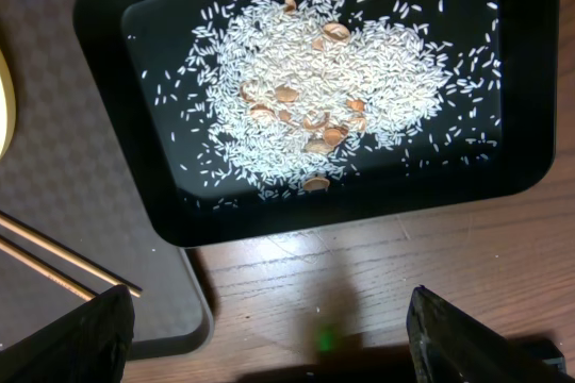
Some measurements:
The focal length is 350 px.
**Question:** What's the fingertip-to-target distance if the target is the black tray at column 395, row 187? [mm] Return JSON.
**Answer:** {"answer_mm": 196}

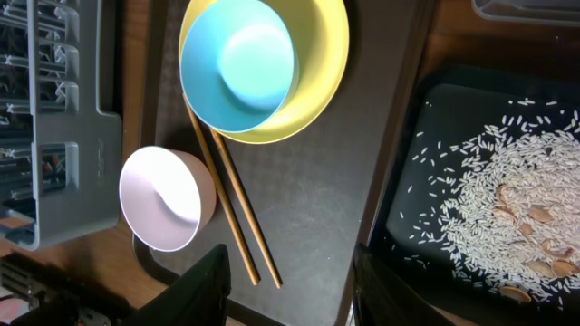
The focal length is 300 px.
**Question:** What's the fingertip-to-target distance if the target is the yellow plate at column 314, row 17? [mm] Return JSON.
**Answer:** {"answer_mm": 249}

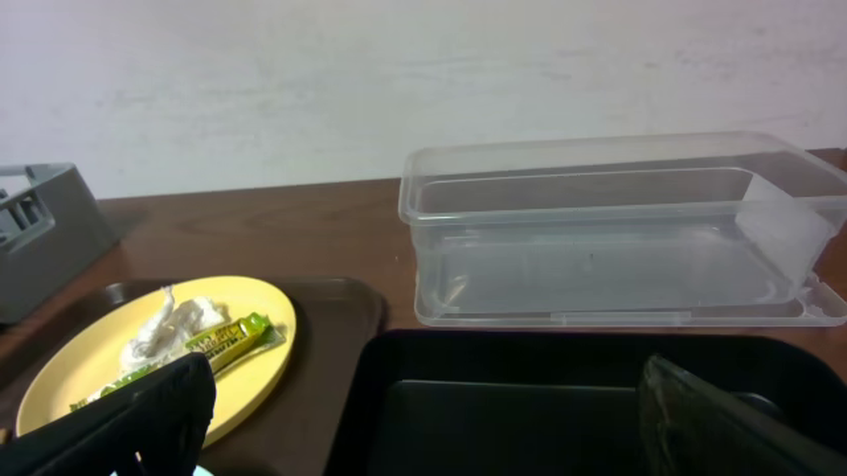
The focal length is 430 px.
**Question:** What's the fingertip-to-target distance if the target is the yellow plate at column 81, row 369? [mm] Return JSON.
**Answer:** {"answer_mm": 351}

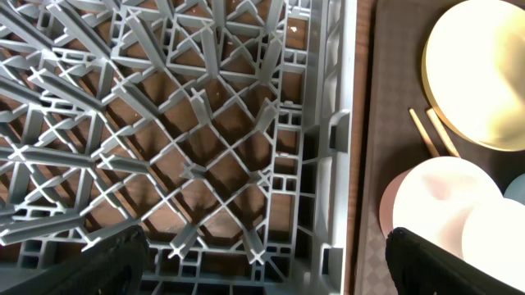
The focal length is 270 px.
**Question:** What's the fingertip-to-target distance if the target is the yellow plate at column 472, row 65? [mm] Return JSON.
**Answer:** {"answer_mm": 366}

